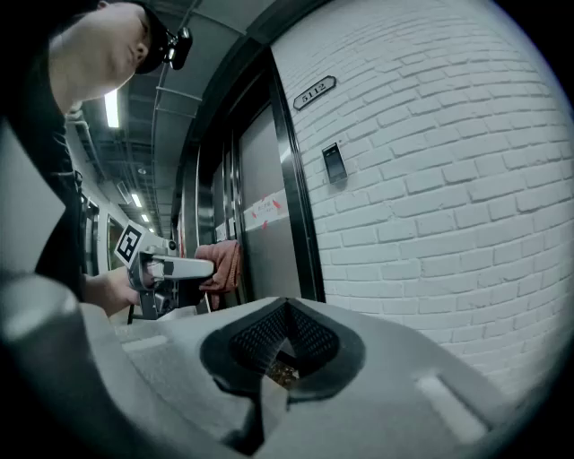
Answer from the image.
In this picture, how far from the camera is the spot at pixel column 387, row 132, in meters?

roughly 0.342 meters

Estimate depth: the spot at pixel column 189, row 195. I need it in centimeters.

roughly 193.7 centimeters

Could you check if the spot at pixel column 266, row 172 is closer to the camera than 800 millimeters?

no

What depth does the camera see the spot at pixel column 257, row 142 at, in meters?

roughly 1.125 meters

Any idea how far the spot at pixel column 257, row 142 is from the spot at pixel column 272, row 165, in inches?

roughly 14.9 inches

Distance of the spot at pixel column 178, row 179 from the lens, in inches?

roughly 99.0 inches

